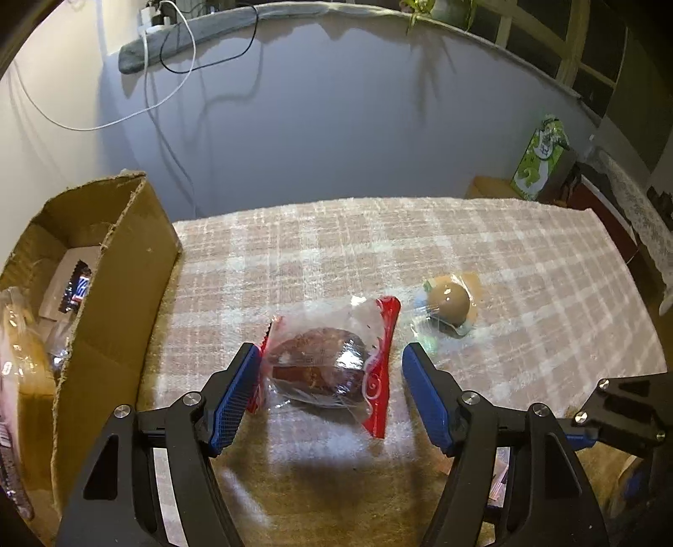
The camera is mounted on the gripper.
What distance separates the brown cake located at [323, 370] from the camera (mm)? The camera is 101 mm from the brown cake located at [323, 370].
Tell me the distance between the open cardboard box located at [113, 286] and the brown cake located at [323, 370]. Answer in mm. I'd say 105 mm.
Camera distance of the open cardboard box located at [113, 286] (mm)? Around 89 mm.
